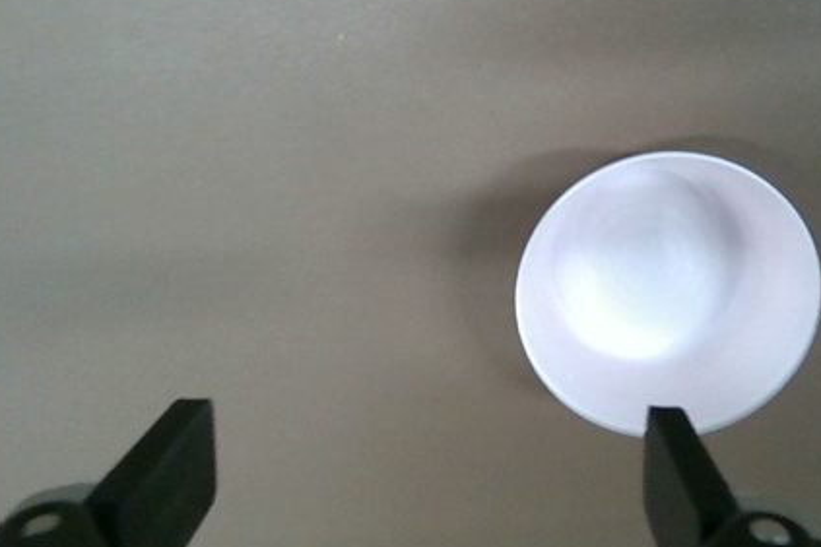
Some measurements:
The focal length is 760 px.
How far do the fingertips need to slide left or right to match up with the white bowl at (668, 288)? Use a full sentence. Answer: The lateral offset of the white bowl at (668, 288) from the gripper fingertips is 9.4 centimeters to the right.
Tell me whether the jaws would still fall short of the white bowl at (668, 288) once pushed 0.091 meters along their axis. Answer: Yes.
